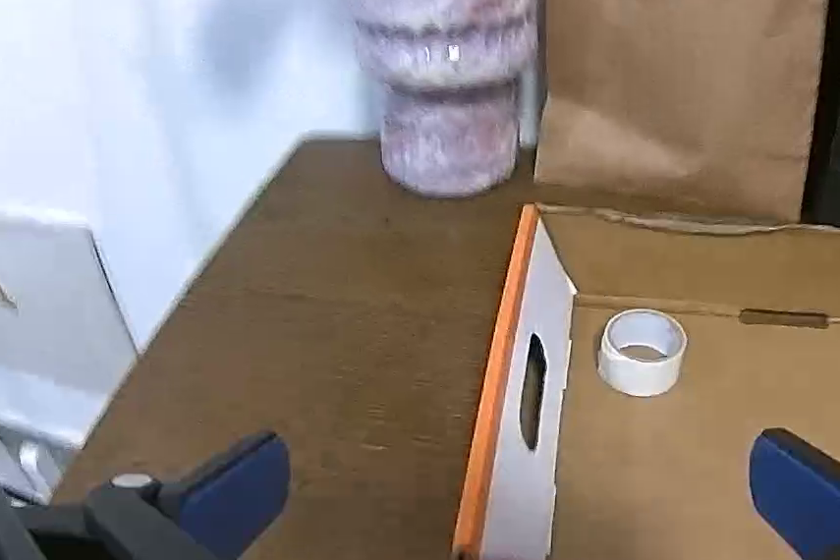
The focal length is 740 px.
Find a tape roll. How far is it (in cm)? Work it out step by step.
Pixel: (643, 348)
Endpoints: (630, 395), (651, 310)
Size in the image = sqrt((651 - 630)^2 + (395 - 310)^2) = 88 px
Real size ≈ 5.0 cm
Depth = focal length * real size / size in the image = 740 * 5.0 / 88 = 42.0 cm
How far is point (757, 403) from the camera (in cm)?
38.5
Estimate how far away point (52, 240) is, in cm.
81.8
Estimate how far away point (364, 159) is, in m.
0.604
